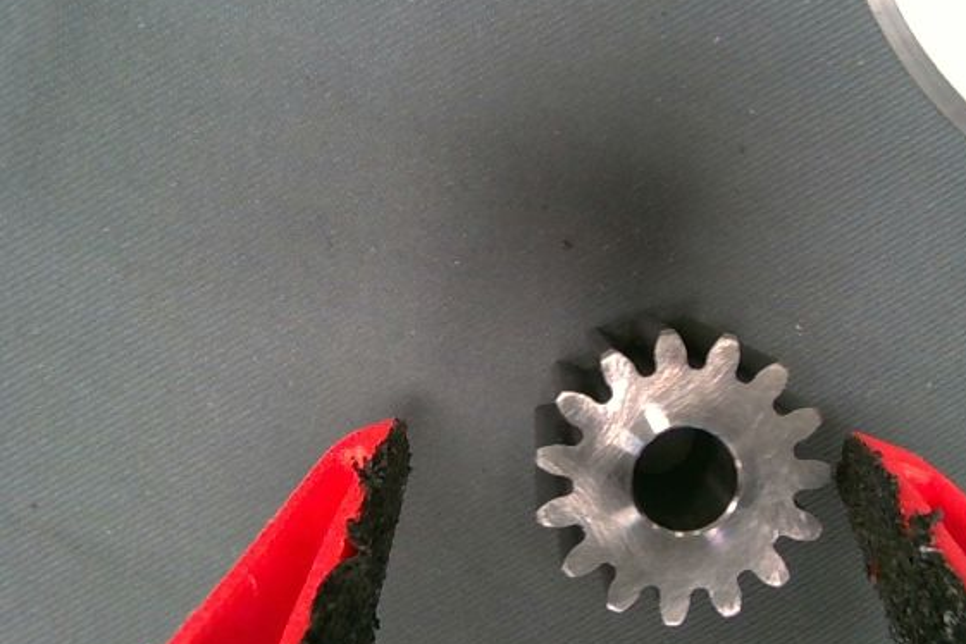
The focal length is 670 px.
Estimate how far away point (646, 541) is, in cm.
9.6
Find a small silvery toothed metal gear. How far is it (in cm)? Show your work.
Position in the image: (686, 474)
Edge pixels: (537, 465), (805, 489)
Apparent size = √((805 - 537)² + (489 - 465)²) = 269 px
Real size ≈ 3.9 cm
Depth = focal length × real size / apparent size = 670 × 3.9 / 269 = 9.7 cm
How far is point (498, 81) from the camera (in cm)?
10.8
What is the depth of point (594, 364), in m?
0.110
